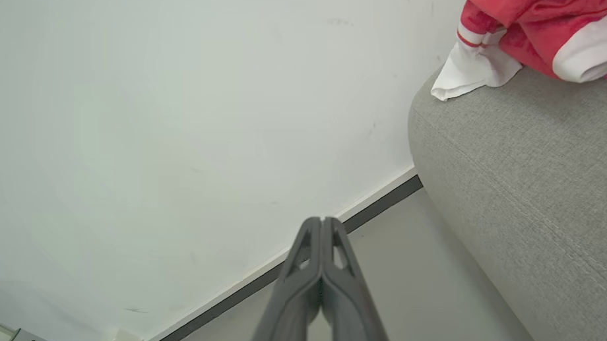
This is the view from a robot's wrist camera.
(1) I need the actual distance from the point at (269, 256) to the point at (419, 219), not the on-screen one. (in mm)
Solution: Looks like 412 millimeters.
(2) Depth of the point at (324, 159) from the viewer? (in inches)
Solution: I'd say 29.6 inches.
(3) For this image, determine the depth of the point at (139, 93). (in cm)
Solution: About 66.6 centimeters from the camera.
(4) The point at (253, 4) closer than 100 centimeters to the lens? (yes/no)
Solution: Yes
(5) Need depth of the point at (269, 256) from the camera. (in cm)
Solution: Maybe 87.2 centimeters.
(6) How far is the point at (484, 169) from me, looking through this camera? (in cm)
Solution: Maybe 27.6 centimeters.
